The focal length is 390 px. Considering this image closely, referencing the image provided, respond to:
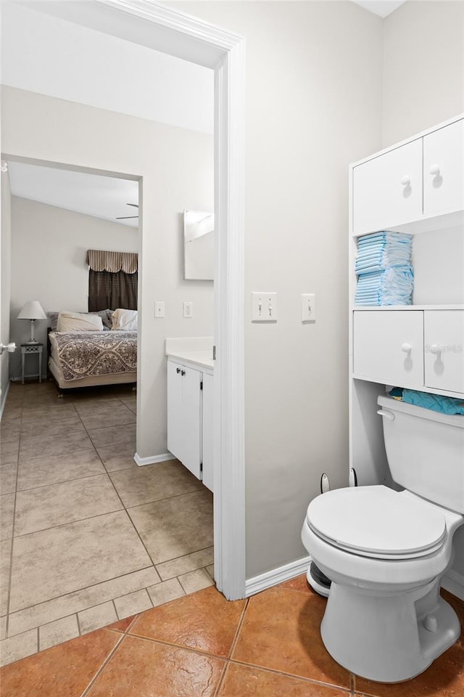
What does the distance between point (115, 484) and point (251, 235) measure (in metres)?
1.92

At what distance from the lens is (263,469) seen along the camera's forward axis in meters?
1.57

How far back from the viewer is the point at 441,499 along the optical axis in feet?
4.50

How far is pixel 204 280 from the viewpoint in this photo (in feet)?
10.2

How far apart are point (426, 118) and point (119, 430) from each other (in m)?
3.36

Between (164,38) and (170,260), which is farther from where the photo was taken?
(170,260)

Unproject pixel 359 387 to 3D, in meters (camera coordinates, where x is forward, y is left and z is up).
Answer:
(1.66, -0.54, -0.17)

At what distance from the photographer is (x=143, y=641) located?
133 centimetres

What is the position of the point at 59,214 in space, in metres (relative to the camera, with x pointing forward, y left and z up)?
(6.68, 2.96, 2.30)

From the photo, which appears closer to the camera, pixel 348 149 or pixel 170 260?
pixel 348 149

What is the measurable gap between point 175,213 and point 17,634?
2.59 metres

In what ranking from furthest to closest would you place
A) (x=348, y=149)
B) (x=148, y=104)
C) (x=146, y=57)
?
(x=148, y=104) → (x=146, y=57) → (x=348, y=149)

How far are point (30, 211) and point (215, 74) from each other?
603cm

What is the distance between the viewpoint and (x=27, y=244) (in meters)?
6.40

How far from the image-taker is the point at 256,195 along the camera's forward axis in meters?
1.51

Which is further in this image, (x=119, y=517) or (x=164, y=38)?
(x=119, y=517)

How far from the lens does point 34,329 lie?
21.2 feet

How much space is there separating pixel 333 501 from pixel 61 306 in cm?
646

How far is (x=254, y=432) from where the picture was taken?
154cm

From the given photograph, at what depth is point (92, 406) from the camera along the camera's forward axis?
4.71 meters

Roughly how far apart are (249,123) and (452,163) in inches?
28.9

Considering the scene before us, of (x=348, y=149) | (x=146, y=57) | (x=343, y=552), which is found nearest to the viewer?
(x=343, y=552)

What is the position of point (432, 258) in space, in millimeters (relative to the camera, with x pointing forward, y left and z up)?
(1539, -793, 354)
